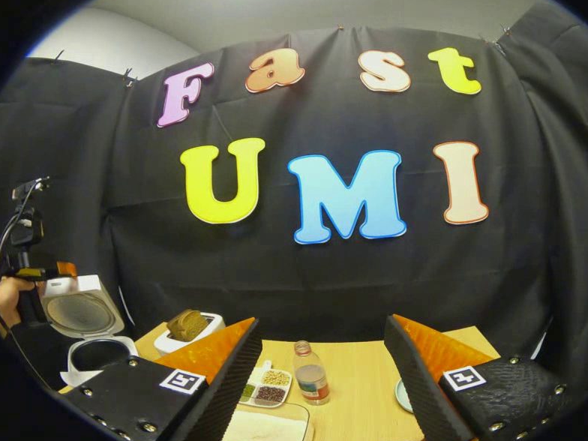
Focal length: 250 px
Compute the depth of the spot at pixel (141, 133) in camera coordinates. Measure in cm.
85.2
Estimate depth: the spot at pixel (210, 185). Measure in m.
0.823
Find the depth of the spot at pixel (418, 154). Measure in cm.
69.0
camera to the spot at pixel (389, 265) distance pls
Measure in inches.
27.9
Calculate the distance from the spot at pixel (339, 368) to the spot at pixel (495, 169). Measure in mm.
890
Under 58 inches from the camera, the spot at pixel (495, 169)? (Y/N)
Y
